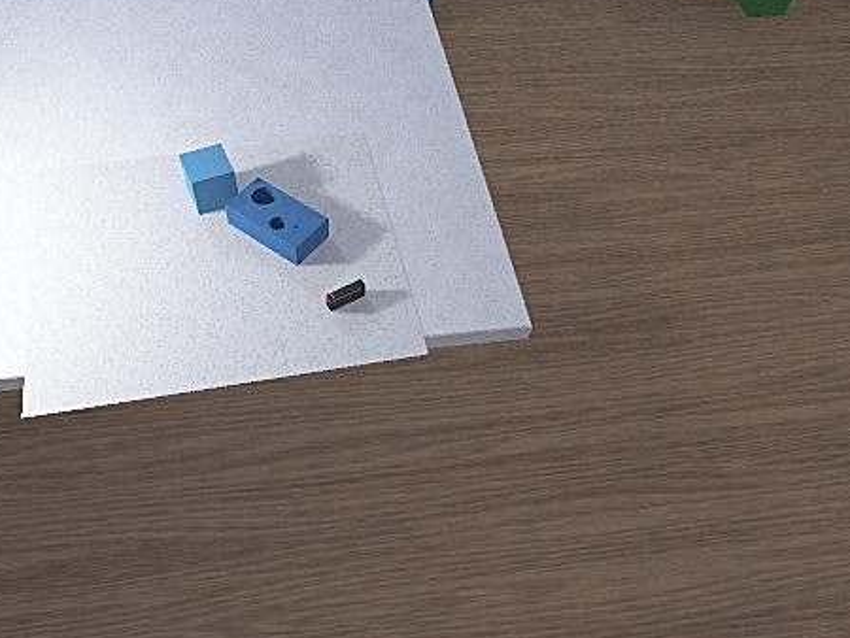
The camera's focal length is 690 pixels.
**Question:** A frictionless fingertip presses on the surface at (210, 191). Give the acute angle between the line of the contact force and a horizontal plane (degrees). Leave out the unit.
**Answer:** 0

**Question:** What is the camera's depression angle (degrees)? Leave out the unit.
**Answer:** 54

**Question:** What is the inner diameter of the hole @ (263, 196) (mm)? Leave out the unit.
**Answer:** 33

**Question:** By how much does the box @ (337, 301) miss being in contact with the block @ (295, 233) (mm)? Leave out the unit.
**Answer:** 75

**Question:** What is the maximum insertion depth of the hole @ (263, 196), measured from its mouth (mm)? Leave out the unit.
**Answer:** 28

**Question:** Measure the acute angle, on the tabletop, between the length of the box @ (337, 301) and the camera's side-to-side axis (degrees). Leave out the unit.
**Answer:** 34

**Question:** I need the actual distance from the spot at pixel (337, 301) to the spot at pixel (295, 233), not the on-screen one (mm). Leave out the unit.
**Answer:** 111

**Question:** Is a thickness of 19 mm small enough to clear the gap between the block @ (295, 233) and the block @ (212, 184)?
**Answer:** No

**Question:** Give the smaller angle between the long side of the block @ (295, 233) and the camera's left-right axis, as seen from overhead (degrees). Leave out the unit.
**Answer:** 34

